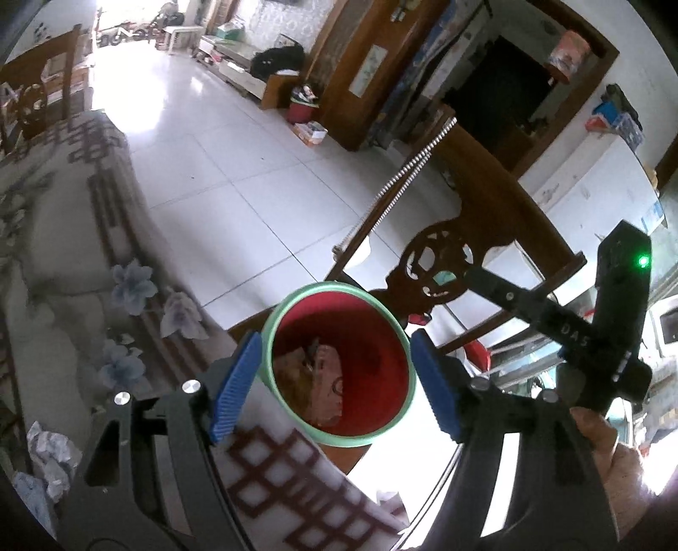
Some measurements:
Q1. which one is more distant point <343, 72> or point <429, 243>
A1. Point <343, 72> is the more distant one.

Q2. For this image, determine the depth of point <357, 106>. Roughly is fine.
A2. Roughly 1.8 metres.

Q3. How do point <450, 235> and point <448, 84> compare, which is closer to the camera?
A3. Looks like point <450, 235>.

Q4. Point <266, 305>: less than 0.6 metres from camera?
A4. No.

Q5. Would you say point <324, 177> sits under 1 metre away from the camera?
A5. No.

